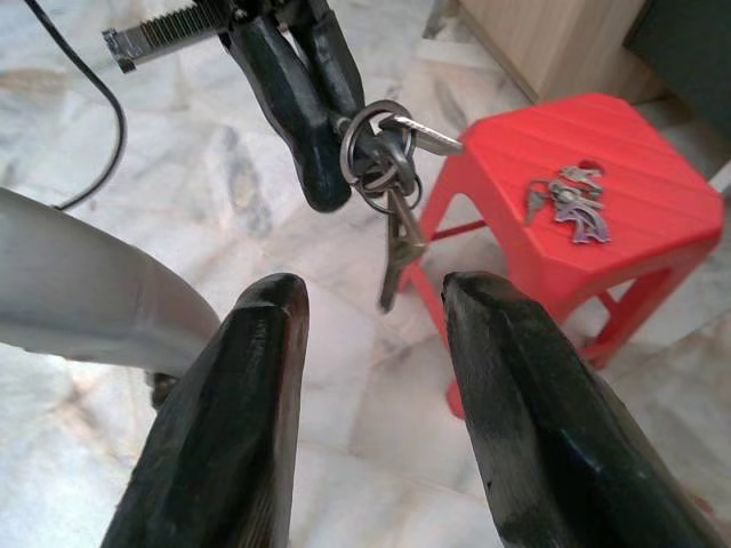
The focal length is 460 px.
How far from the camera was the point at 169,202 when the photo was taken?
3.635 ft

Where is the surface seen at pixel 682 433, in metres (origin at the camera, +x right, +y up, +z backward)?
(0.270, -0.140, -0.386)

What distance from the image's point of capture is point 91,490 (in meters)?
0.783

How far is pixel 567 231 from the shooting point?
52.8cm

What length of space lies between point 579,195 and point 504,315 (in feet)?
1.772

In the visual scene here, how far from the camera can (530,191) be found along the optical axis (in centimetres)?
55.2

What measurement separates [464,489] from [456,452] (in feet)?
0.200

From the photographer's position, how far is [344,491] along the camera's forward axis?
793mm

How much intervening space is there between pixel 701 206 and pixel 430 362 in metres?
0.525

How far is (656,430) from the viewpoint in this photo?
41.2 cm

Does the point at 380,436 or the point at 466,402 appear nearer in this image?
the point at 466,402

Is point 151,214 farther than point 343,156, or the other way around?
point 151,214

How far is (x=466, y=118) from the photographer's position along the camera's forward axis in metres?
1.280

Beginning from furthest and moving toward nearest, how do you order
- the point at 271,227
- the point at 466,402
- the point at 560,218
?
the point at 271,227
the point at 560,218
the point at 466,402

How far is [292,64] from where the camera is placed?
5.73 inches

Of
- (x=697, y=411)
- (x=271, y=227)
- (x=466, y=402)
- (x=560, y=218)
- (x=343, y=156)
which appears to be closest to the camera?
(x=466, y=402)

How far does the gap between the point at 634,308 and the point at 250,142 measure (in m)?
0.968

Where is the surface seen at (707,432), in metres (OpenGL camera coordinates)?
(0.274, -0.131, -0.363)

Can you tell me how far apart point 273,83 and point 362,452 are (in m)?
0.787

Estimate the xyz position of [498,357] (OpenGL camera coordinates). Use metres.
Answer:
(0.020, -0.013, -0.067)

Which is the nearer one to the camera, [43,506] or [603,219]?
[603,219]

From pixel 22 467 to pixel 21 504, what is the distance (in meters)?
0.059

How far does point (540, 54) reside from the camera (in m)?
1.139
